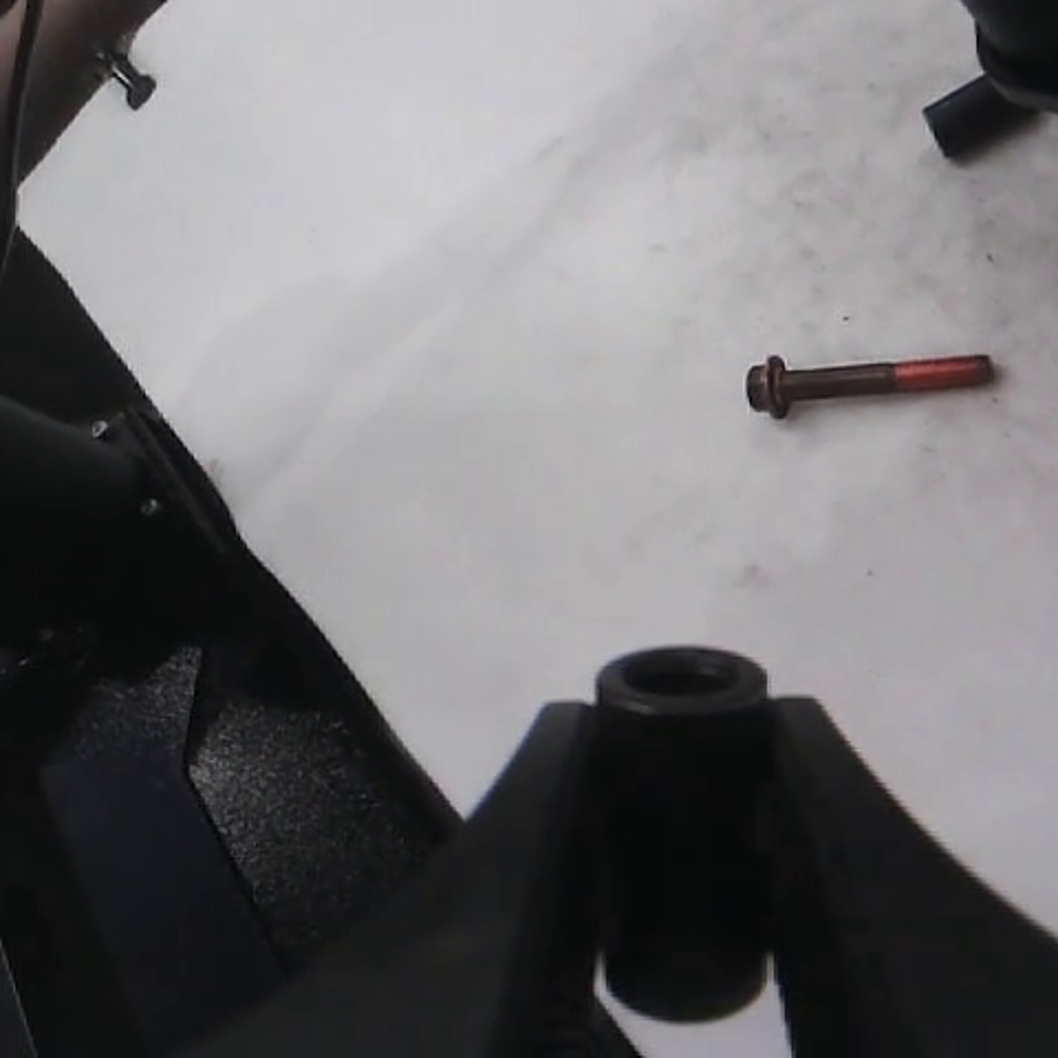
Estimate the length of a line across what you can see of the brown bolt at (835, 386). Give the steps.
True span ~ 6.9 cm
Edge pixels: (746, 386), (970, 386)
Apparent span = 970 - 746 = 224 px
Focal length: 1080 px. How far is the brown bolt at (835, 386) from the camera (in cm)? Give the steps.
Depth = focal length * true span / apparent span = 1080 * 6.9 / 224 = 33.3 cm
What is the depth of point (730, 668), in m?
0.12
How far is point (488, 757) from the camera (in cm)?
35.3
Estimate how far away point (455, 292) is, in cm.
44.9
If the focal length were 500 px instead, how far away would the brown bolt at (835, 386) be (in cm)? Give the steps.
Depth = focal length * true span / apparent span = 500 * 6.9 / 224 = 15.4 cm
